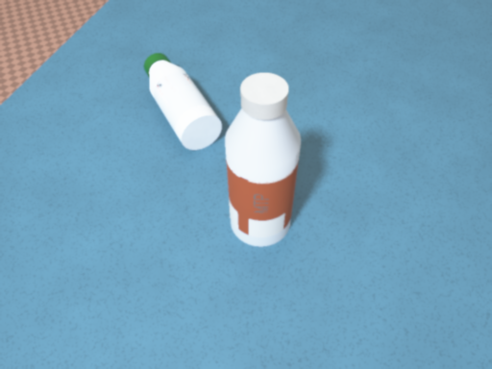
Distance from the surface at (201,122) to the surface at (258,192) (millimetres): 133
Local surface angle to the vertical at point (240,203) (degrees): 0
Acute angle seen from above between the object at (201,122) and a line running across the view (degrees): 62
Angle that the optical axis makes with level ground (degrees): 52
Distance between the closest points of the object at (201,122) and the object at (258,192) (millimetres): 77
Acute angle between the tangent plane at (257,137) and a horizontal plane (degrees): 65
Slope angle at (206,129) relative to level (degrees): 90
